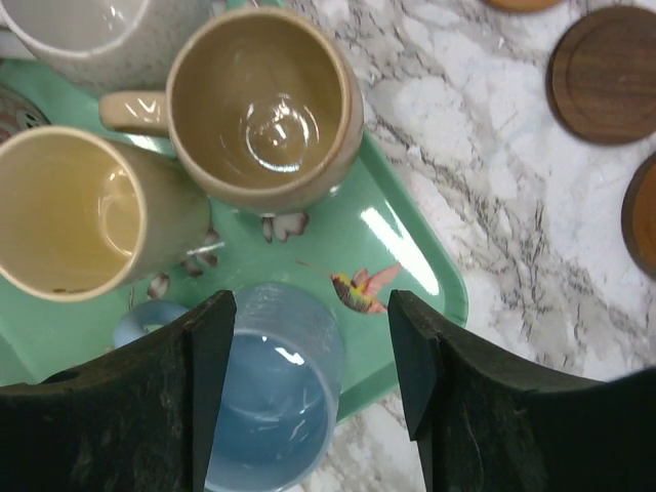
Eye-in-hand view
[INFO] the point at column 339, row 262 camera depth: 28.0 centimeters.
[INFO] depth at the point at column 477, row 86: 27.0 centimeters.
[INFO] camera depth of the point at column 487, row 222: 28.0 centimeters.
